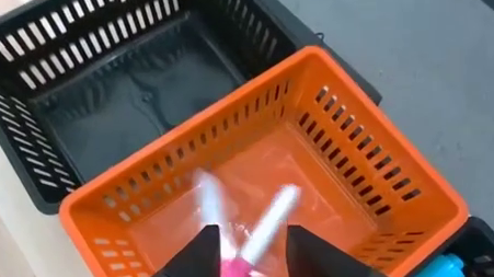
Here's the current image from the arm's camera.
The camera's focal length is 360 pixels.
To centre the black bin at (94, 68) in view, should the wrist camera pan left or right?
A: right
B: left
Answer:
B
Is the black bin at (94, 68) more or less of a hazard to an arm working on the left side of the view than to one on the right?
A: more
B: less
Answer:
A
